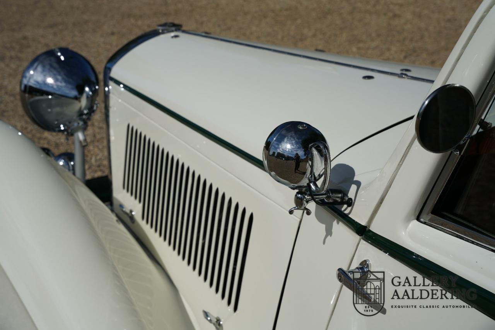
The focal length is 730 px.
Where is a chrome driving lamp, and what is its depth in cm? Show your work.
Pixel: (62, 96)
Opposite edges: (49, 50), (83, 180)
Apparent size = sqrt((83 - 49)^2 + (180 - 50)^2) = 134 px
Actual size: about 41.4 cm
Depth = focal length * actual size / apparent size = 730 * 41.4 / 134 = 225.5 cm
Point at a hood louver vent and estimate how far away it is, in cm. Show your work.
Pixel: (189, 214)
Opposite edges: (127, 130), (241, 284)
Apparent size = sqrt((241 - 127)^2 + (284 - 130)^2) = 192 px
Actual size: about 47.0 cm
Depth = focal length * actual size / apparent size = 730 * 47.0 / 192 = 178.7 cm
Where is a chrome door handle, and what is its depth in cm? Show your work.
Pixel: (359, 283)
Opposite edges: (341, 268), (383, 313)
Apparent size = sqrt((383 - 341)^2 + (313 - 268)^2) = 62 px
Actual size: about 10.2 cm
Depth = focal length * actual size / apparent size = 730 * 10.2 / 62 = 120.1 cm
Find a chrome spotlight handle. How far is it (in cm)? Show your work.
Pixel: (316, 163)
Opposite edges: (318, 192), (320, 141)
Apparent size = sqrt((320 - 318)^2 + (192 - 141)^2) = 51 px
Actual size: about 8.8 cm
Depth = focal length * actual size / apparent size = 730 * 8.8 / 51 = 126.0 cm
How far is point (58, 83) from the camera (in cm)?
222.7
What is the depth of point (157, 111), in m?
1.944
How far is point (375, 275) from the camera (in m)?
1.210
